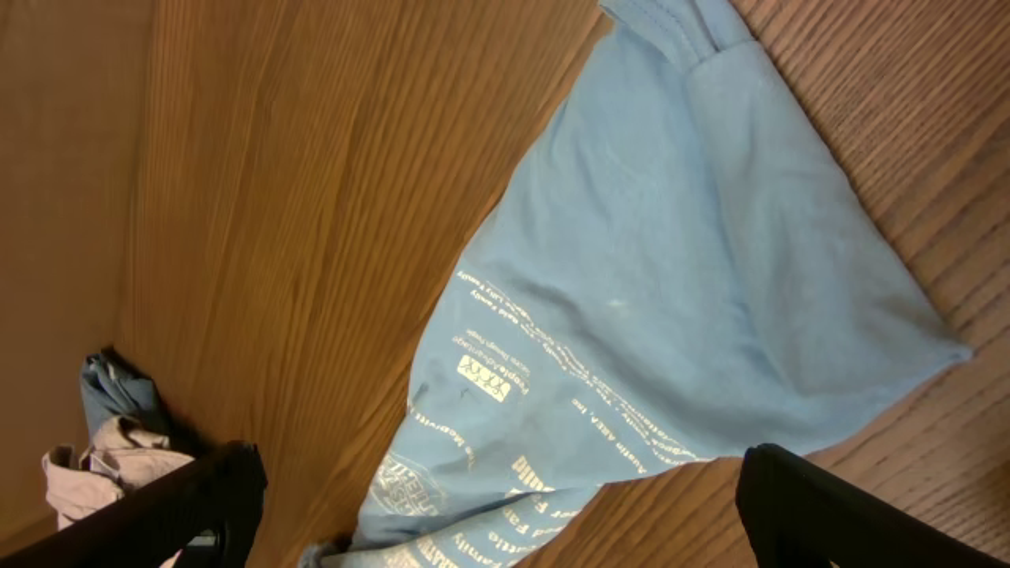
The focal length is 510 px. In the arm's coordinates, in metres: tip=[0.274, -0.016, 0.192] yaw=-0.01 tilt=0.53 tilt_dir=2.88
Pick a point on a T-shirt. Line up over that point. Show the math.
T-shirt: pixel (662, 284)
Spot straight below the gripper: (697, 249)
Offset right in the picture ~ -0.017 m
Offset up in the picture ~ -0.022 m
Picture right, in the arm's axes = (cos(yaw), sin(yaw)) = (cos(-0.01), sin(-0.01)) = (1.000, -0.010)
Picture up, in the arm's axes = (-sin(yaw), cos(yaw)) = (0.010, 1.000)
Move = offset right * picture right + offset up * picture up = -0.017 * (1.000, -0.010) + (-0.022) * (0.010, 1.000) = (-0.017, -0.022) m
Target = tip + move = (0.274, -0.016) + (-0.017, -0.022) = (0.257, -0.038) m
Distance to move = sqrt((-0.017)**2 + (-0.022)**2) = 0.028 m
Lined up before moving (within 0.02 m)? 0.028 >= 0.02, so no
